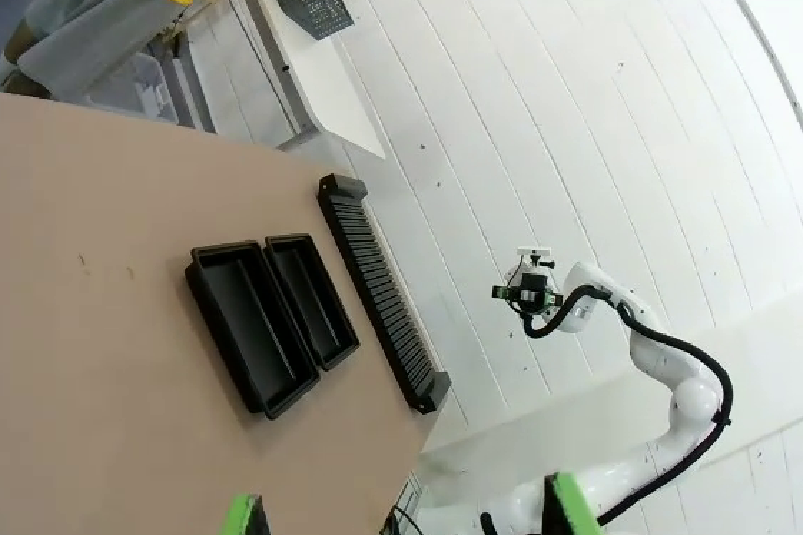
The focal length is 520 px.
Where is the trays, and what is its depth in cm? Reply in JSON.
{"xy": [268, 321], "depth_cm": 60.6}
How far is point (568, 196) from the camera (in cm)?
192.4
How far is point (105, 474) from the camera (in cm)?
31.8
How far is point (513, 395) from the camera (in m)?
2.143
